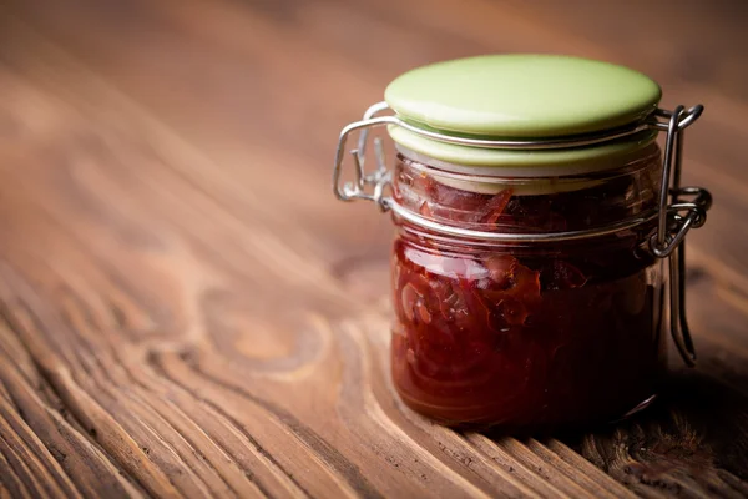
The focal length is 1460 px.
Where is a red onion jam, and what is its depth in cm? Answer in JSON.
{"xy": [526, 301], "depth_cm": 33.1}
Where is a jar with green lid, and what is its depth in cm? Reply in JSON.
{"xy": [531, 238], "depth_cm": 32.8}
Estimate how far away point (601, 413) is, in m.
0.346
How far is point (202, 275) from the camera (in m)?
0.451
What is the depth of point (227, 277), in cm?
44.9
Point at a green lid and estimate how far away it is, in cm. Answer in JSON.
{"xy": [522, 95], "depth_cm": 32.7}
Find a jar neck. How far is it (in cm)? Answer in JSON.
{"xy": [526, 193], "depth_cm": 32.7}
